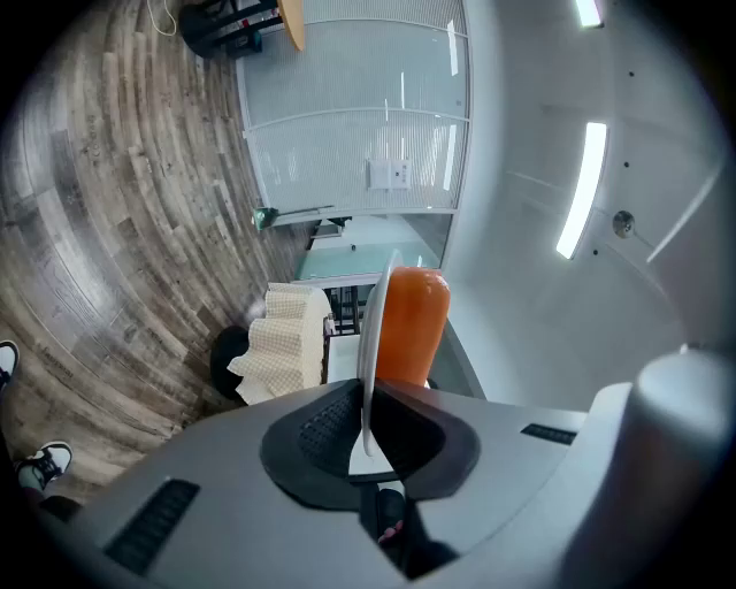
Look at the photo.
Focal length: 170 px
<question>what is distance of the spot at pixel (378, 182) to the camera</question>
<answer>155 centimeters</answer>
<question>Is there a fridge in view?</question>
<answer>no</answer>
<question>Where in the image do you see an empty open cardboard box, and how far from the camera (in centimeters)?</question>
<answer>no empty open cardboard box in this image</answer>
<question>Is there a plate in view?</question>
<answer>yes</answer>
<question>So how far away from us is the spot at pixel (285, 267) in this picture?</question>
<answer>215 centimeters</answer>
